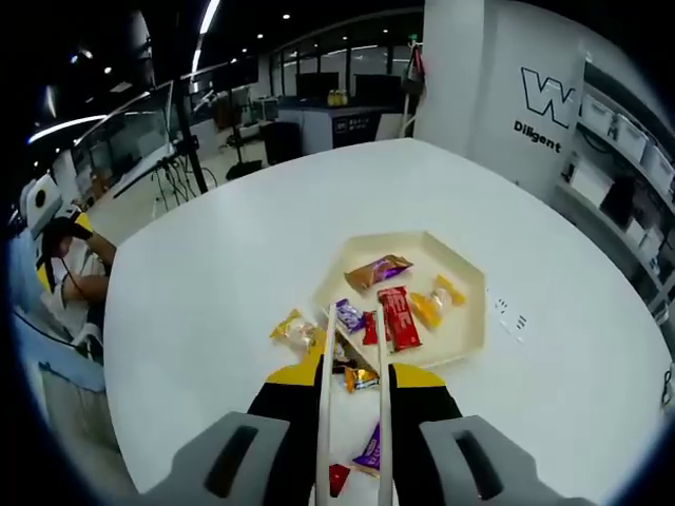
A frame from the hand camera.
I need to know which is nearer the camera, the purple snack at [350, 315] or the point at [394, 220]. The purple snack at [350, 315] is nearer the lens.
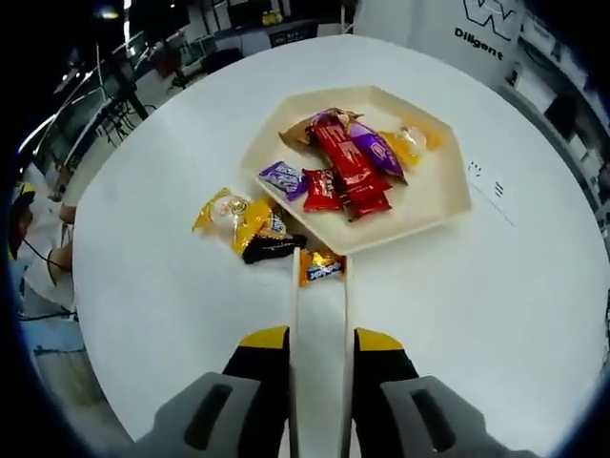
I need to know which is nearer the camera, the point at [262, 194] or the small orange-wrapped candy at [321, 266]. The small orange-wrapped candy at [321, 266] is nearer the lens.
